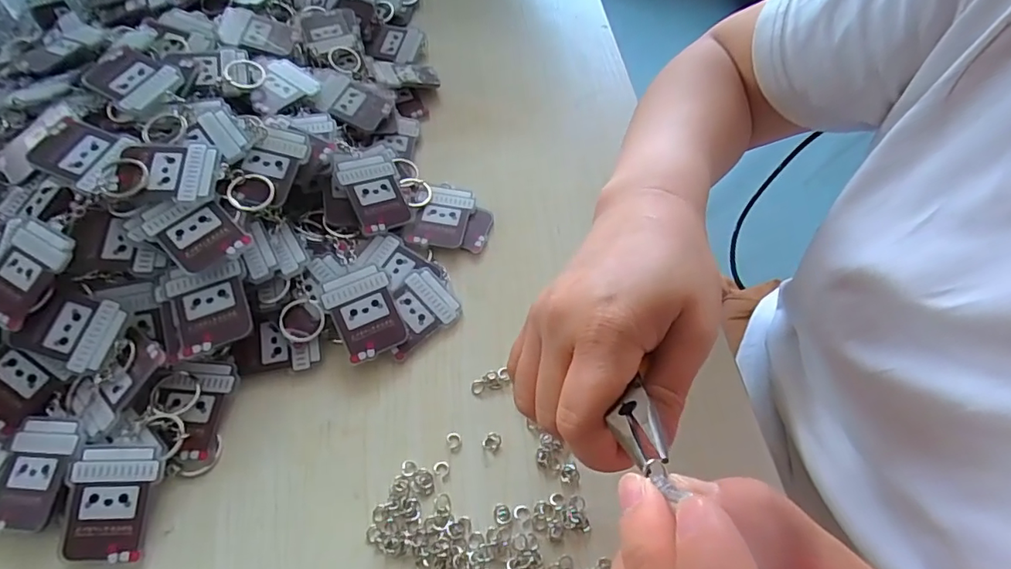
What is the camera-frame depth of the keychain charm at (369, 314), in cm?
30.7
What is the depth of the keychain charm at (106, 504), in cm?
25.2
